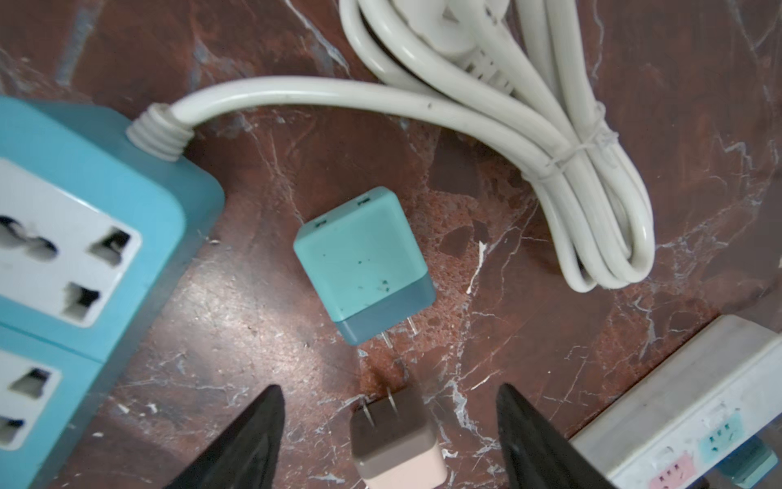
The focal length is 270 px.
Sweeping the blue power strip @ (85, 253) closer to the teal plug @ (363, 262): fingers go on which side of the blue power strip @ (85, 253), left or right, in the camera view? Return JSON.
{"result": "left"}

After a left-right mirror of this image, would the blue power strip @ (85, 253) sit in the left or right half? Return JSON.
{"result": "right"}

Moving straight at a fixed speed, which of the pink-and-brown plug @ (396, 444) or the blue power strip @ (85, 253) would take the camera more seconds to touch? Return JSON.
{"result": "the pink-and-brown plug"}

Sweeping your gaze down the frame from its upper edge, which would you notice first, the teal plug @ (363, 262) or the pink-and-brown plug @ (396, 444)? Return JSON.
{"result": "the teal plug"}

